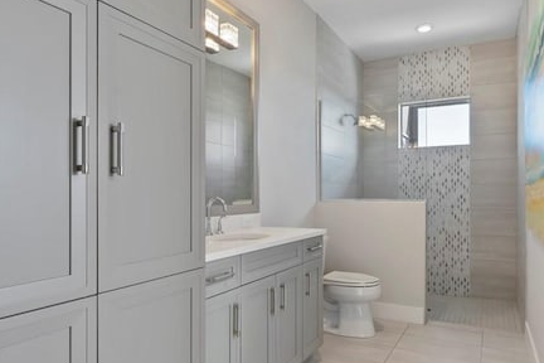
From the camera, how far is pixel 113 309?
1135mm

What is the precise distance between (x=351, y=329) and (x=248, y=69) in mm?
2135

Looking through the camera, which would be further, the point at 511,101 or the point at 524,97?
the point at 511,101

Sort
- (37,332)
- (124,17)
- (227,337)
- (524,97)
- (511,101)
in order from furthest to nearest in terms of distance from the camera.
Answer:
(511,101) > (524,97) > (227,337) > (124,17) > (37,332)

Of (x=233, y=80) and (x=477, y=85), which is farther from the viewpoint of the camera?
(x=477, y=85)

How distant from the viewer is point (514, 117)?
149 inches

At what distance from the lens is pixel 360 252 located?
346 centimetres

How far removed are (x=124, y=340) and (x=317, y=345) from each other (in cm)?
157

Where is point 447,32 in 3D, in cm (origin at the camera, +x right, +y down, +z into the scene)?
(186, -157, 381)

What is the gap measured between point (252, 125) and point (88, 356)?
189cm

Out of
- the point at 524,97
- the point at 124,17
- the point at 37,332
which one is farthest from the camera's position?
the point at 524,97

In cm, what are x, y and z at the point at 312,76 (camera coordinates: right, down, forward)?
(40, -98, 355)

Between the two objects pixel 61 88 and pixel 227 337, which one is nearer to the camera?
pixel 61 88

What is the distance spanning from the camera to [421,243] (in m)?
3.19

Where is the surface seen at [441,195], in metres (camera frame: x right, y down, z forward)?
(2.00, 0.17, 4.22)

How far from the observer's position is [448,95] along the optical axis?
4195mm

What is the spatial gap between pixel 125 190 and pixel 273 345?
1.24 metres

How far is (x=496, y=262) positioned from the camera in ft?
12.6

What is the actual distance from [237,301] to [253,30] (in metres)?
1.90

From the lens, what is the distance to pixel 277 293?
6.67 feet

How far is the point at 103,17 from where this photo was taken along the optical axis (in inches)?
44.3

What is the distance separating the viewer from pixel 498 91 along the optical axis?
3.90m

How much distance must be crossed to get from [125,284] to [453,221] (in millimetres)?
3916
